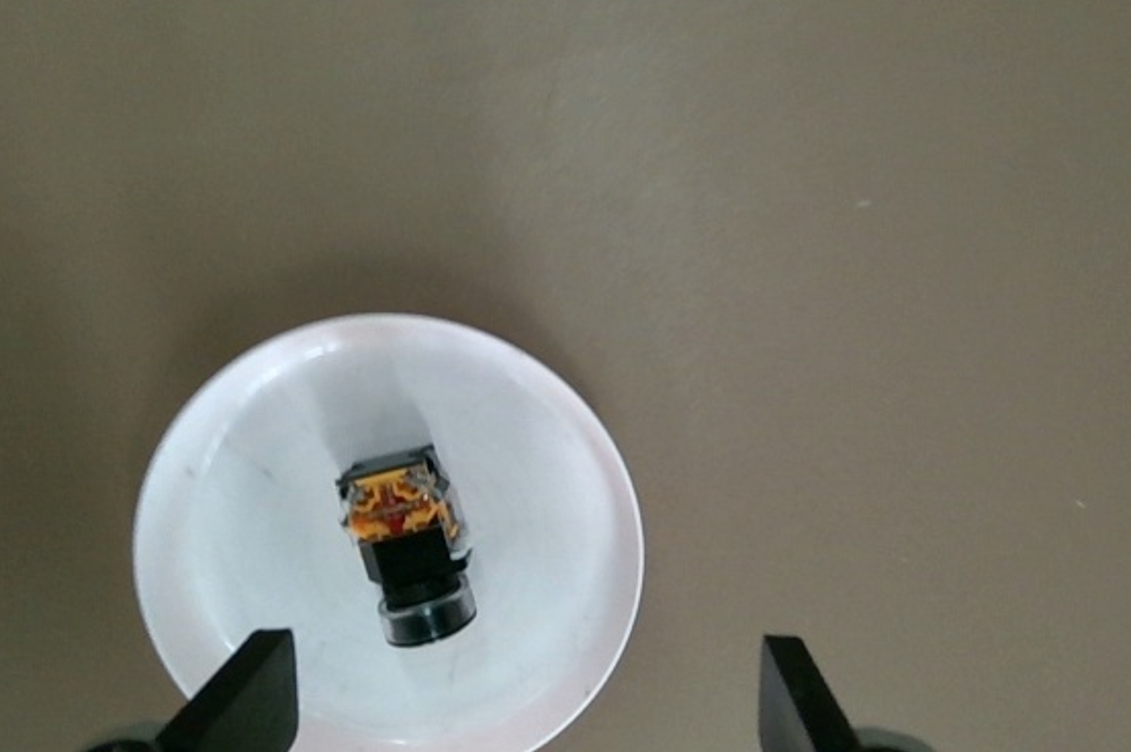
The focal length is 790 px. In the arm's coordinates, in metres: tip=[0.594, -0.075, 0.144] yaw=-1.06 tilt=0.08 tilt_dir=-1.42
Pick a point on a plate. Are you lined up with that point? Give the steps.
Plate: pixel (534, 466)
Going straight down, the gripper lands at: (527, 470)
Offset right in the picture: about 0.003 m
Offset up in the picture: about 0.002 m
Picture right, in the arm's axes = (cos(yaw), sin(yaw)) = (cos(-1.06), sin(-1.06)) = (0.489, -0.872)
Picture up, in the arm's axes = (-sin(yaw), cos(yaw)) = (0.872, 0.489)
Move = offset right * picture right + offset up * picture up = 0.003 * (0.489, -0.872) + 0.002 * (0.872, 0.489) = (0.003, -0.002) m
Goal = tip + move = (0.594, -0.075) + (0.003, -0.002) = (0.597, -0.077) m
Length of the move = sqrt(0.003^2 + (-0.002)^2) = 0.004 m
Lined up (within 0.02 m)? 0.004 < 0.02, so yes
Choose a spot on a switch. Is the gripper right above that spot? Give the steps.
Switch: pixel (405, 540)
Going straight down, the gripper lands at: (527, 470)
Offset right in the picture: about -0.043 m
Offset up in the picture: about -0.017 m
Picture right, in the arm's axes = (cos(yaw), sin(yaw)) = (cos(-1.06), sin(-1.06)) = (0.489, -0.872)
Picture up, in the arm's axes = (-sin(yaw), cos(yaw)) = (0.872, 0.489)
Move = offset right * picture right + offset up * picture up = -0.043 * (0.489, -0.872) + (-0.017) * (0.872, 0.489) = (-0.036, 0.029) m
Goal = tip + move = (0.594, -0.075) + (-0.036, 0.029) = (0.558, -0.046) m
Length of the move = sqrt((-0.036)^2 + 0.029^2) = 0.046 m
Lined up (within 0.02 m)? 0.046 >= 0.02, so no
